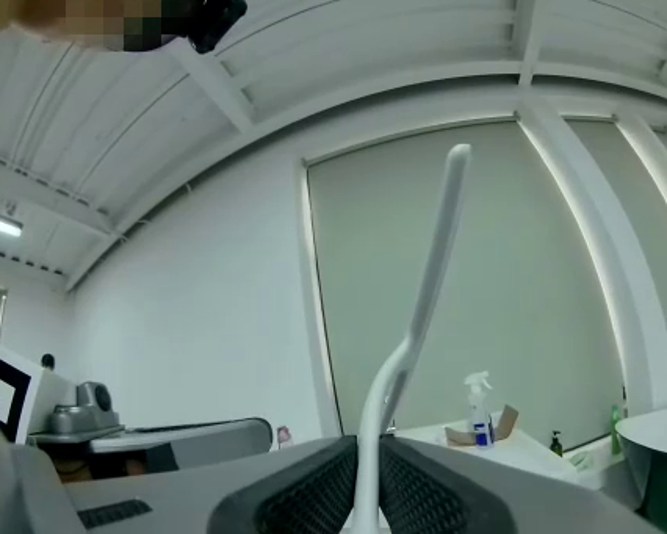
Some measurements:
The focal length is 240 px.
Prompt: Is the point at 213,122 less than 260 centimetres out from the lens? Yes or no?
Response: yes

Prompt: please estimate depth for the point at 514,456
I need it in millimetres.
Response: The camera is 394 millimetres from the point at 514,456.

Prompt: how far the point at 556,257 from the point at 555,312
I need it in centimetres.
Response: Close to 31.1 centimetres.

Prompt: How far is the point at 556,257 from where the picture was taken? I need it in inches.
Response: I'd estimate 37.5 inches.

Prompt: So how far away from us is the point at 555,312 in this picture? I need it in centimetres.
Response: It's roughly 86.5 centimetres from the lens.

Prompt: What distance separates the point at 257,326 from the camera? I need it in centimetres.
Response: Somewhere near 116.5 centimetres.

